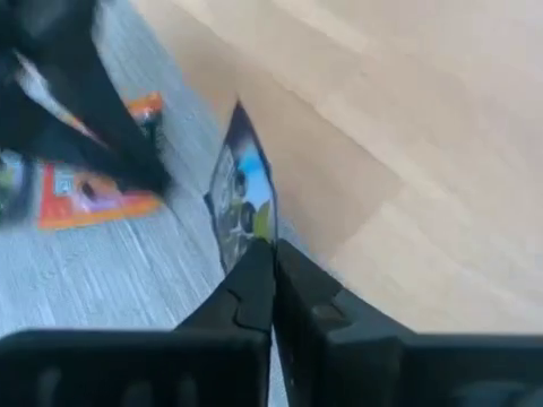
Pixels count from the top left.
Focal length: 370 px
Point (453, 182) nearer to the lens than point (316, 24)? Write 1 for yes and 0 for no. 1
Point (189, 207) nearer to the lens than point (517, 258)? Write 1 for yes and 0 for no. 0
distance point (453, 163) and point (316, 24) About 95 millimeters.
What is the distance between the camera and point (83, 123)? About 130 millimeters.
Distance of point (334, 251) from the lens? About 148 millimeters.
Estimate the true distance between point (334, 251) and point (453, 182). About 52 millimeters.
